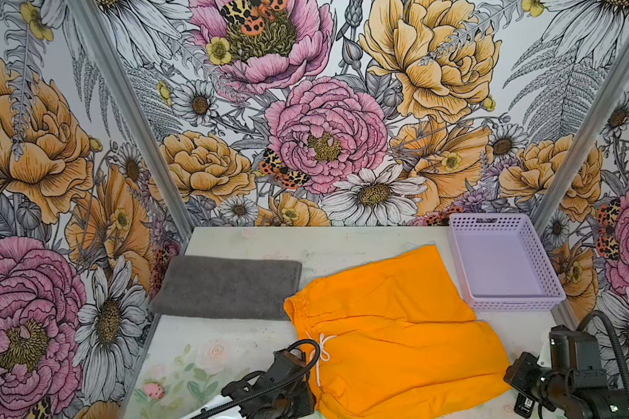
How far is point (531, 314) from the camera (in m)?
1.02
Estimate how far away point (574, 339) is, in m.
0.55
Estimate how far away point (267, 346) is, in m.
0.97
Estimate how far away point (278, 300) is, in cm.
101.5
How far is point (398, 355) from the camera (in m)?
0.91
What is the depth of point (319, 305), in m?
1.01
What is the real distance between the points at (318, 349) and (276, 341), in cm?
28.5
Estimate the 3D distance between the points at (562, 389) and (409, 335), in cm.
40.6
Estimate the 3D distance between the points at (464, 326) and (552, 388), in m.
0.35
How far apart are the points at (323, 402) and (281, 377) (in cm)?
21.5
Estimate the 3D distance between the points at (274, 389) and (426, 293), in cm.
56.3
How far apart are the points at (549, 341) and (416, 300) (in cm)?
47.5
